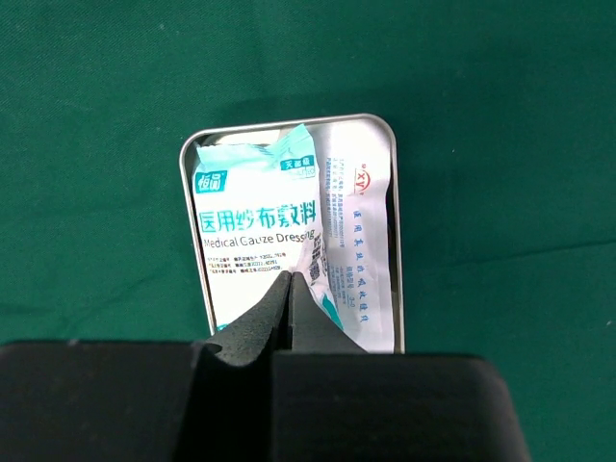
From where this photo was taken, how far away is pixel (365,62)? No need to be exact. 17 centimeters
How much is the distance from pixel (431,294) to pixel (430,200)? No need to be exact. 5 centimeters
Report the depth value at pixel (430,200). No need to be exact. 19 centimeters
How far is pixel (185,108) from pixel (584,224)? No need to be exact. 21 centimeters
Please compute the straight-line distance between pixel (491,182) and pixel (365,62). No need to be exact. 9 centimeters
nearer the camera? pixel (431,294) or pixel (185,108) pixel (185,108)
What is the distance between the camera and pixel (404,152)? No need to be exact. 18 centimeters
Checking: how far is pixel (491,182) from my camera right now? No need to be exact. 19 centimeters
